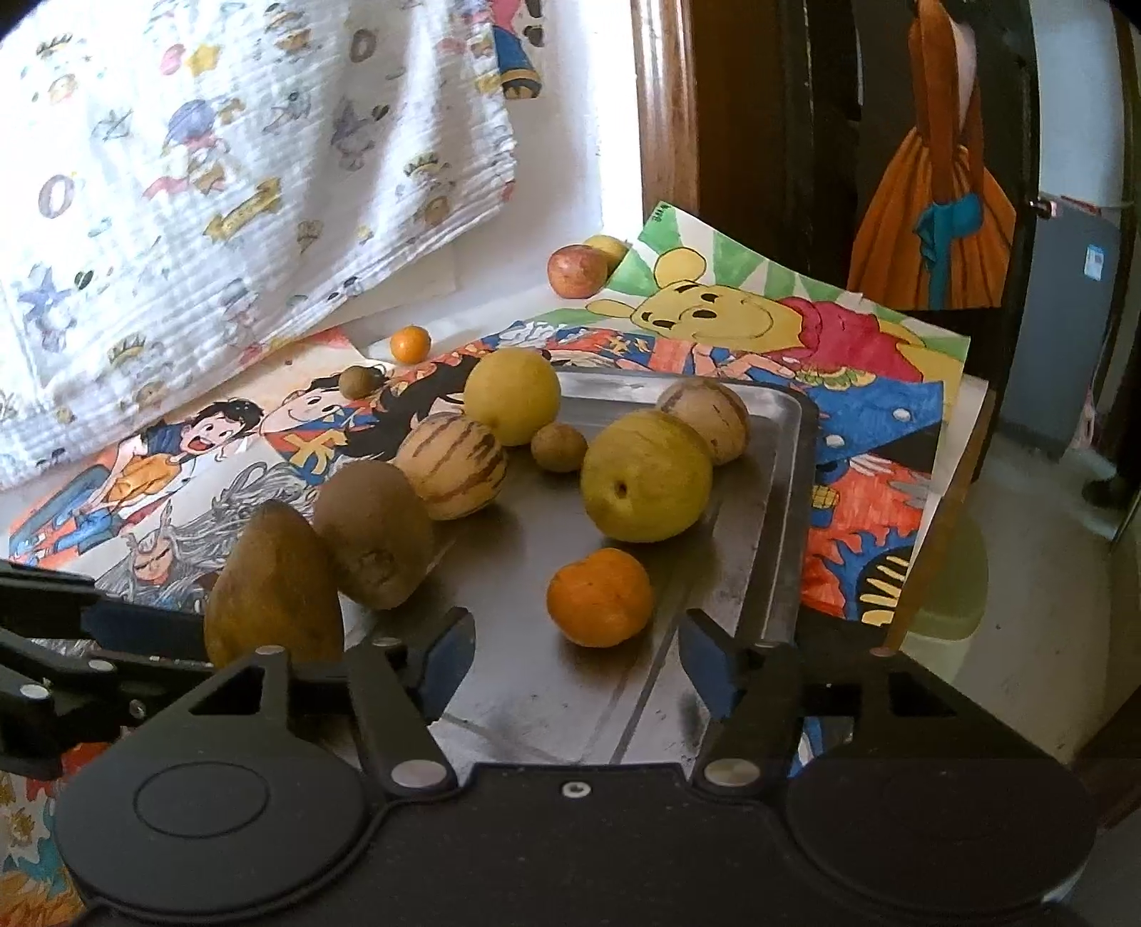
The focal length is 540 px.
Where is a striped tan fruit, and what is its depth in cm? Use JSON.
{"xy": [453, 461], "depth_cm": 23.3}
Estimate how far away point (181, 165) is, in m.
0.266
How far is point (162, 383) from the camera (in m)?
0.337
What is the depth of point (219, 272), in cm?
33.4
